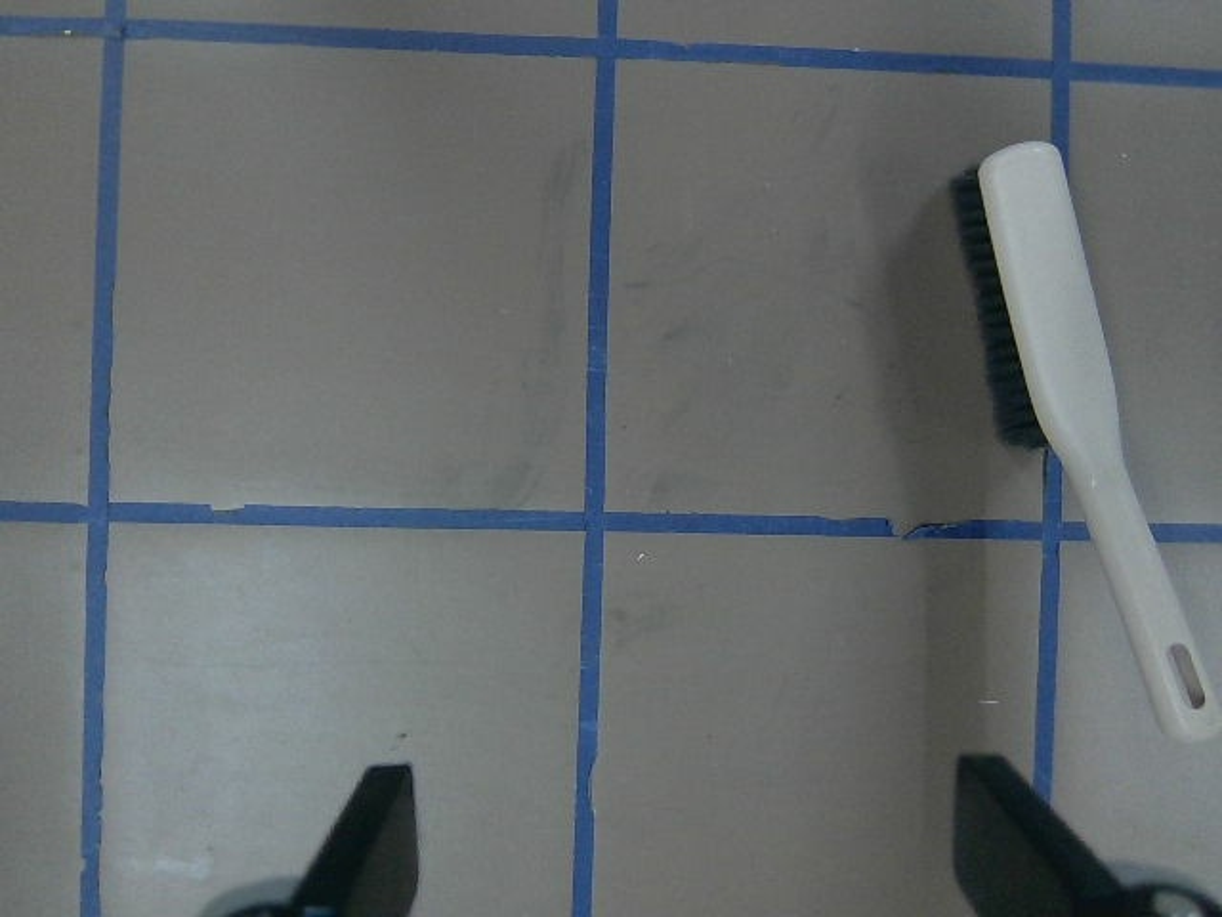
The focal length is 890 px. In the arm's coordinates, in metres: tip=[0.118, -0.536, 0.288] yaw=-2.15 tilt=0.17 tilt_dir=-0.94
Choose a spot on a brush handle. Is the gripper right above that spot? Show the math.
Brush handle: pixel (1159, 639)
Spot straight below the gripper: (611, 607)
Gap right in the image: about 0.230 m
Gap up in the image: about -0.010 m
Image right, in the arm's axes = (cos(yaw), sin(yaw)) = (cos(-2.15), sin(-2.15)) = (-0.547, -0.837)
Image up, in the arm's axes = (-sin(yaw), cos(yaw)) = (0.837, -0.547)
Move = gap right * image right + gap up * image up = 0.230 * (-0.547, -0.837) + (-0.010) * (0.837, -0.547) = (-0.134, -0.187) m
New position = tip + move = (0.118, -0.536) + (-0.134, -0.187) = (-0.016, -0.723) m
Distance to move = sqrt((-0.134)^2 + (-0.187)^2) = 0.230 m
Lined up (within 0.02 m)? 0.230 >= 0.02, so no
